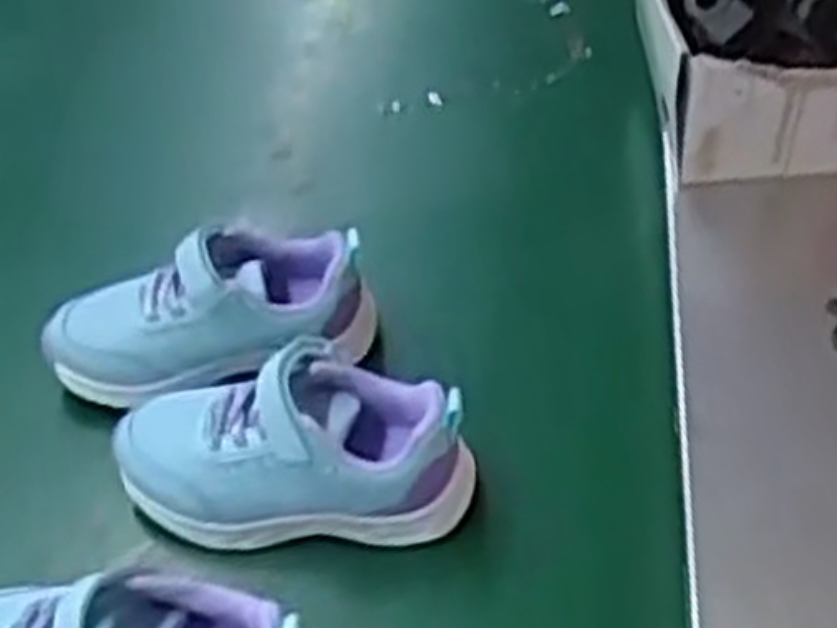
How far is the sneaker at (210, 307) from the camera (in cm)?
67.0
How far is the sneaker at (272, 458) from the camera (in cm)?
61.4
